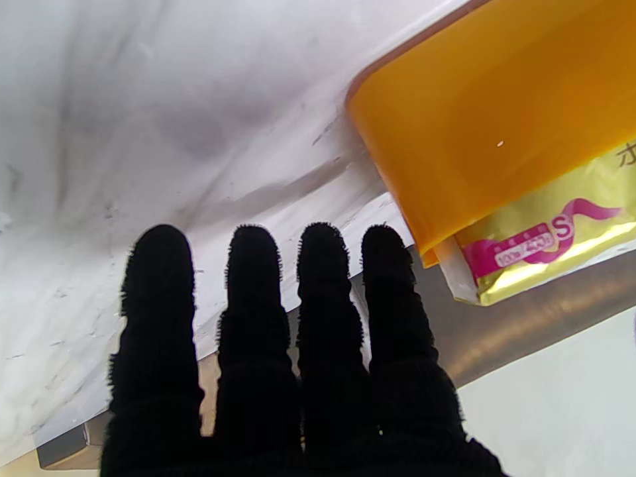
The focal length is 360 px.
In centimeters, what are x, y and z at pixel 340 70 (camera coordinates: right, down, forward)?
(0.7, -5.4, 11.6)

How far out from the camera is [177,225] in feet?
0.514

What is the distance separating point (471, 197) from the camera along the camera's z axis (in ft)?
0.348

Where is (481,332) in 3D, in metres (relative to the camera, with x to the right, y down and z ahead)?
(0.200, 0.115, 0.436)

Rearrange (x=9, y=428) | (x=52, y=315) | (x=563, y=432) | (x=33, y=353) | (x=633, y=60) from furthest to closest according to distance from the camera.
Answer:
(x=563, y=432) > (x=9, y=428) > (x=33, y=353) > (x=52, y=315) > (x=633, y=60)

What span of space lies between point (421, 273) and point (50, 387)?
1.309 ft

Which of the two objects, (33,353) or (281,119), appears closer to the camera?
(281,119)

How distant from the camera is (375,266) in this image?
0.405 feet

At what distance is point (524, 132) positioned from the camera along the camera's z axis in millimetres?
103

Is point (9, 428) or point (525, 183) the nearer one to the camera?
point (525, 183)

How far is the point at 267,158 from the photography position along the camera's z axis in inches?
5.58

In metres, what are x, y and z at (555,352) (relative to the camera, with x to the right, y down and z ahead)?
(0.279, 0.134, 0.414)

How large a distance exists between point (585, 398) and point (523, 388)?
2.54 inches

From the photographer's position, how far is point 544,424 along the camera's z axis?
1.306 ft

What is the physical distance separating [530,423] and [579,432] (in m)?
0.049

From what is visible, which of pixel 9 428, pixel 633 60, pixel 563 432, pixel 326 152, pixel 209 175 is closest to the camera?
pixel 633 60

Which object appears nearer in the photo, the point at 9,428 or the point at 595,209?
the point at 595,209

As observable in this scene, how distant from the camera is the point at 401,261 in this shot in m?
0.124

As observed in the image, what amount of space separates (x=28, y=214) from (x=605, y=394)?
528 millimetres

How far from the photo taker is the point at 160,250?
93mm

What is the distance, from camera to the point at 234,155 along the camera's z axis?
5.19 inches

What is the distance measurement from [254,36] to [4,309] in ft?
0.504

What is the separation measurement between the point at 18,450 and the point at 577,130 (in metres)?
0.690
